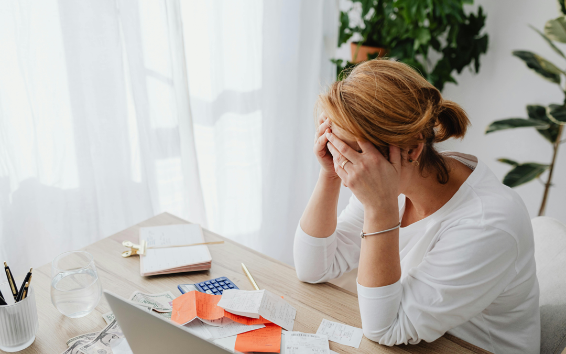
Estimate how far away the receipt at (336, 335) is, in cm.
87.6
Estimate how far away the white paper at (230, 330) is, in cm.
84.9
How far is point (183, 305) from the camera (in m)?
0.878
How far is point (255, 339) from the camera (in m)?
0.822
